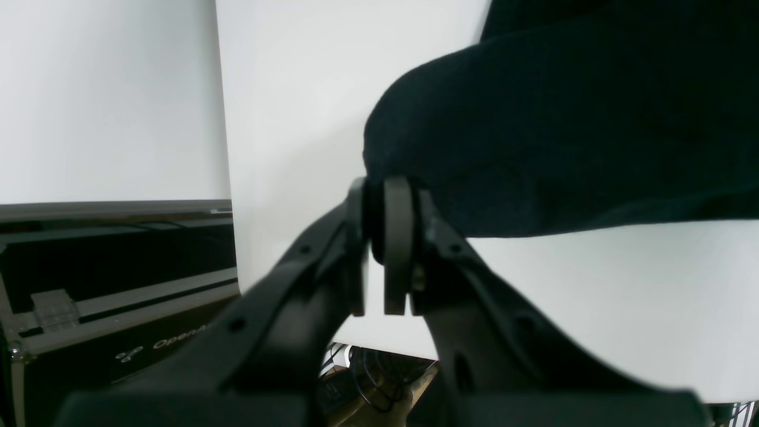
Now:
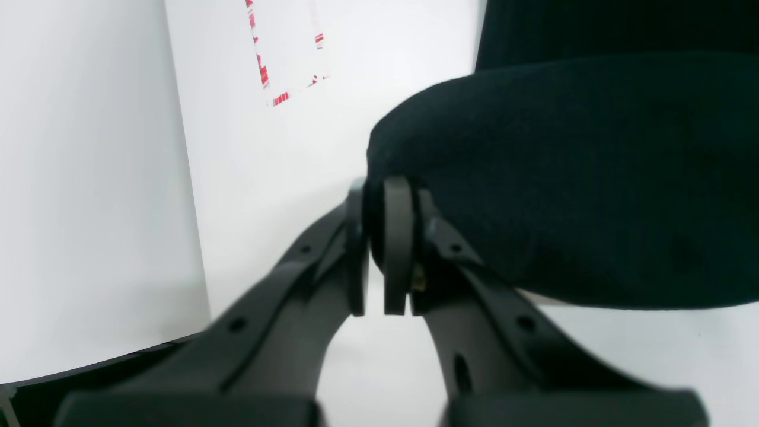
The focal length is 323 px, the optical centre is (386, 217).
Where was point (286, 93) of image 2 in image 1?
out of view
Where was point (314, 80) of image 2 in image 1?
out of view
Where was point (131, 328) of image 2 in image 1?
[146, 174]
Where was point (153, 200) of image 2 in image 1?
[173, 36]
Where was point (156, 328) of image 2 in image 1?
[171, 181]
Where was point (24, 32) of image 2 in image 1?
out of view
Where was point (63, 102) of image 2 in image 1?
out of view
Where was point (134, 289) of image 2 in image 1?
[149, 133]
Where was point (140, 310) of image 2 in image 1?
[155, 157]
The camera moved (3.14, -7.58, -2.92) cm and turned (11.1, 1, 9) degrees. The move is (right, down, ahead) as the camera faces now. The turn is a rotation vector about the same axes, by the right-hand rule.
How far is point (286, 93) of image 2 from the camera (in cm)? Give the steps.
In image 1: out of view, so can't triangulate
Estimated depth ≈ 34.6 cm
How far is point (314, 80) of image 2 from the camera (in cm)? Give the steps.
In image 1: out of view, so can't triangulate
Estimated depth ≈ 32.6 cm
